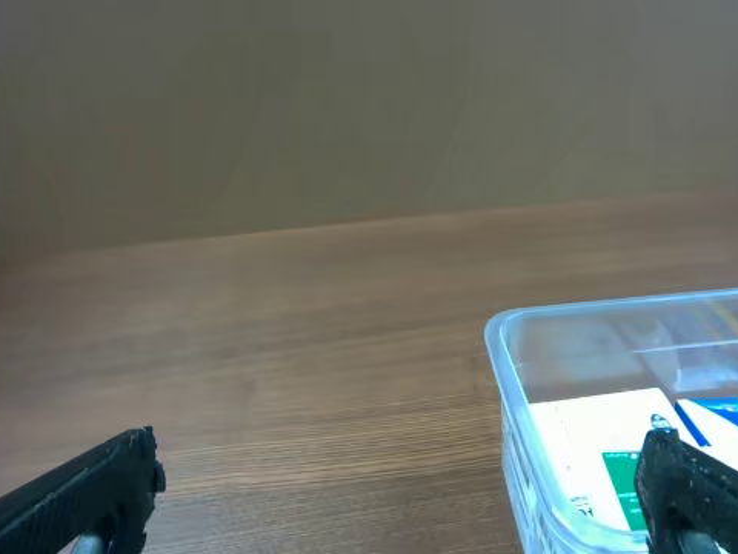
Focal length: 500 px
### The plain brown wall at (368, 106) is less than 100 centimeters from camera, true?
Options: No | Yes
Yes

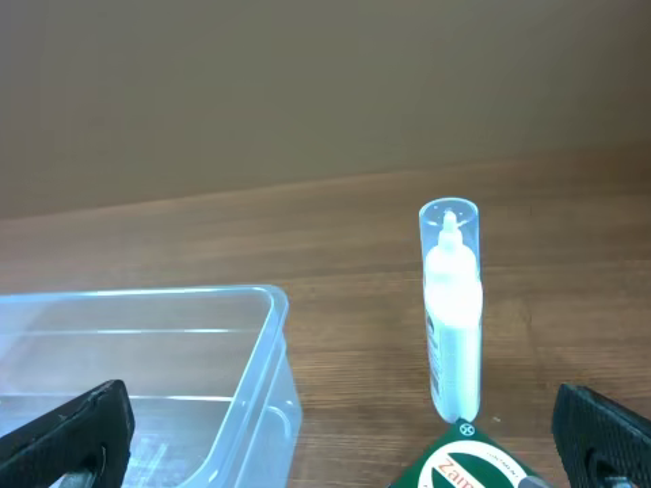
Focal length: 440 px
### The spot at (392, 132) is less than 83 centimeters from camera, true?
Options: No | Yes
Yes

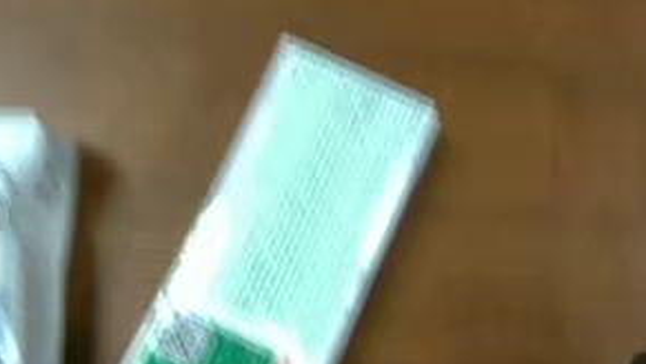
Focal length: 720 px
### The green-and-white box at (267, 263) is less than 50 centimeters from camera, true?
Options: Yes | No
Yes

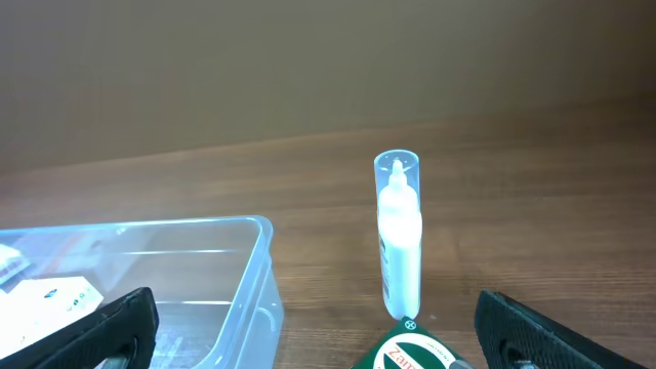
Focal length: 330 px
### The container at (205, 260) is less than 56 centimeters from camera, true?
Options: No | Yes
Yes

